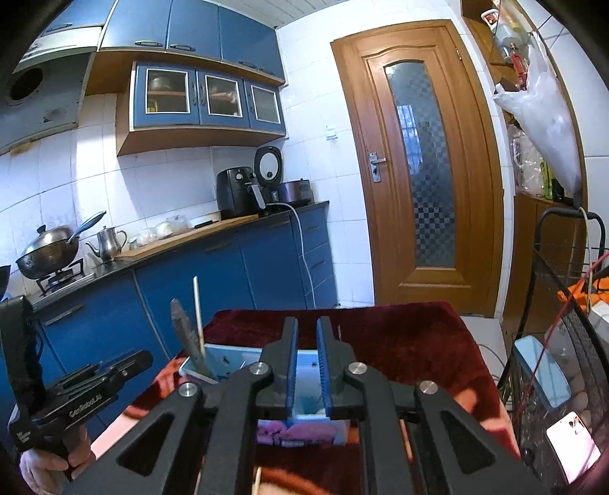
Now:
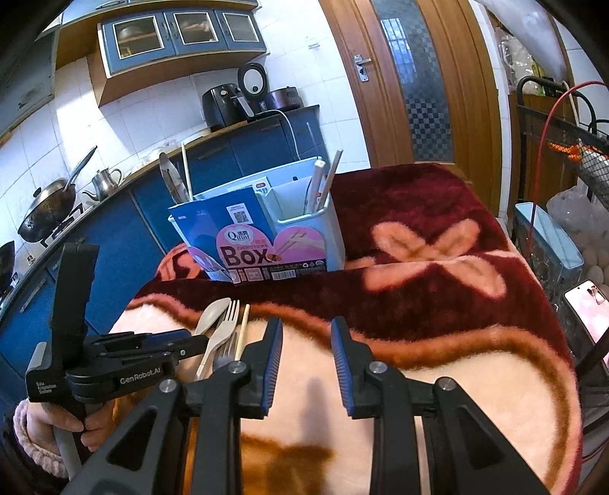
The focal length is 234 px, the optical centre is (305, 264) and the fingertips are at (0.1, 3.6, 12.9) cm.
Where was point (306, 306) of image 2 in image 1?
[313, 478]
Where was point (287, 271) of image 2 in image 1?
[296, 442]
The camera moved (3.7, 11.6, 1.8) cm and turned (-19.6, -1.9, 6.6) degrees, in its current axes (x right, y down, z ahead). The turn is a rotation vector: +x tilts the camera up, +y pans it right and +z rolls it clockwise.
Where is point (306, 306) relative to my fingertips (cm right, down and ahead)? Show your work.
Same point in image 1: (313, 478)
Lens distortion: too large to triangulate
Depth by eye: about 21.6 cm
Right of the camera = (x - centre x) * depth / focal length = (306 - 305) * 21.6 / 234 = 0.1 cm
Down from the camera = (y - centre y) * depth / focal length = (306 - 264) * 21.6 / 234 = 3.9 cm
From the fingertips = (right, down, depth) - fingertips = (0.1, 3.9, 21.6) - (0.1, 3.6, 12.9) = (0.0, 0.3, 8.7) cm
Between the fingers? no
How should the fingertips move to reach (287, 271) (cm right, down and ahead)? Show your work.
Same point in image 1: (296, 442)
Lens distortion: too large to triangulate
Depth by eye: about 25.4 cm
Right of the camera = (x - centre x) * depth / focal length = (287 - 305) * 25.4 / 234 = -2.0 cm
Down from the camera = (y - centre y) * depth / focal length = (271 - 264) * 25.4 / 234 = 0.8 cm
From the fingertips = (right, down, depth) - fingertips = (-2.0, 0.8, 25.4) - (0.1, 3.6, 12.9) = (-2.1, -2.8, 12.5) cm
Between the fingers? no
